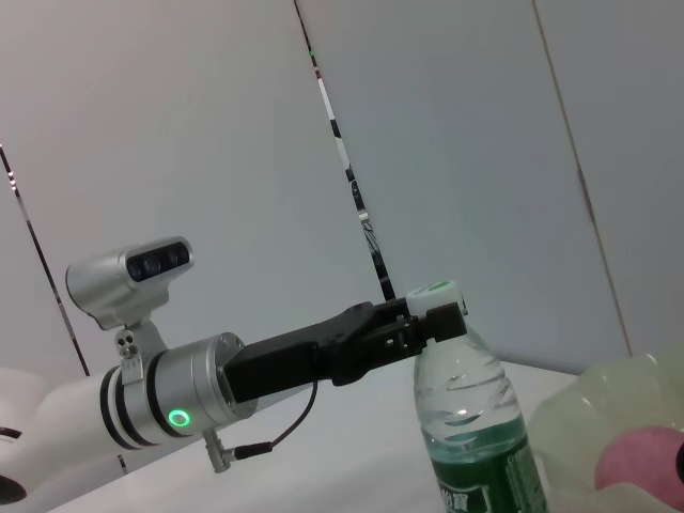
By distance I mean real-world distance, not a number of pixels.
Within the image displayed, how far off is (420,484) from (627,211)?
285 mm

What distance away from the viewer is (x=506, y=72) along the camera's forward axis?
60.7 cm

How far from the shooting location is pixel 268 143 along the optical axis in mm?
885

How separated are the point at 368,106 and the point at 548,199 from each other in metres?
0.312

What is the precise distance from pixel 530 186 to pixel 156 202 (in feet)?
1.523

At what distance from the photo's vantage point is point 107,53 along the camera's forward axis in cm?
80.2

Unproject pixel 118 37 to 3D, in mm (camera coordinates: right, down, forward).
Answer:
(-286, -273, 807)

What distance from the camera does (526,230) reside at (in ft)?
2.160

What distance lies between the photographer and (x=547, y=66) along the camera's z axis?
56.2cm

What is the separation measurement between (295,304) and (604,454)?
1.821 feet

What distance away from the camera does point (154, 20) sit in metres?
0.825

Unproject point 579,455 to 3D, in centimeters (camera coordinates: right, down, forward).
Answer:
(15.8, 13.6, 44.8)

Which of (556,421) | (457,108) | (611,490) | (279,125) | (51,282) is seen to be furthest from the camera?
(279,125)

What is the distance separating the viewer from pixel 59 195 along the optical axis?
781 mm

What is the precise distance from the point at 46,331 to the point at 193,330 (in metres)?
0.173

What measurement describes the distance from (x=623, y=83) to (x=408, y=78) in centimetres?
28.9

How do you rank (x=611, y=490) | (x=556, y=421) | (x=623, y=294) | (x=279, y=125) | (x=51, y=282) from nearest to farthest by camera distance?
(x=611, y=490) → (x=556, y=421) → (x=623, y=294) → (x=51, y=282) → (x=279, y=125)

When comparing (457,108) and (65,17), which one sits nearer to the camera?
(457,108)

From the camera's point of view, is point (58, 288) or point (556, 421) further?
point (58, 288)

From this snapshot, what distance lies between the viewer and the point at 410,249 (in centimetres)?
87.4

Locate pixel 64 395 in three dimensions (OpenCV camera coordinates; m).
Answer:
(-0.183, 0.088, 0.420)

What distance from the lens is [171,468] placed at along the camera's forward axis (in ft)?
2.501

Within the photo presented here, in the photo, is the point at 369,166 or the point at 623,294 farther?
the point at 369,166
